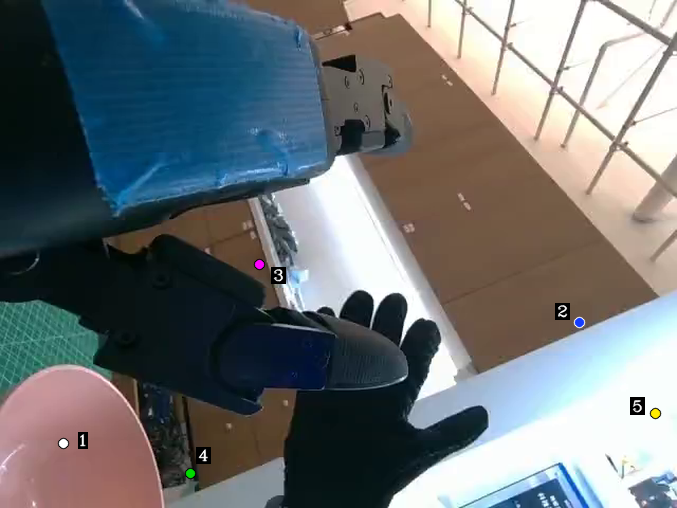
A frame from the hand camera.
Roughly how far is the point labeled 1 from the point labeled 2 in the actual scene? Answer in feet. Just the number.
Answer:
5.6
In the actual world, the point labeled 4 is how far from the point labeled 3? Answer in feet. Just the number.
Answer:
3.4
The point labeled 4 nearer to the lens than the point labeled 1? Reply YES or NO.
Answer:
NO.
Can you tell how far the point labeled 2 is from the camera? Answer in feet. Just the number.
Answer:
5.2
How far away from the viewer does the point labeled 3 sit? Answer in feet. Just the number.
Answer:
7.3
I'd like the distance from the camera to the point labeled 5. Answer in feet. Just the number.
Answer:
3.0
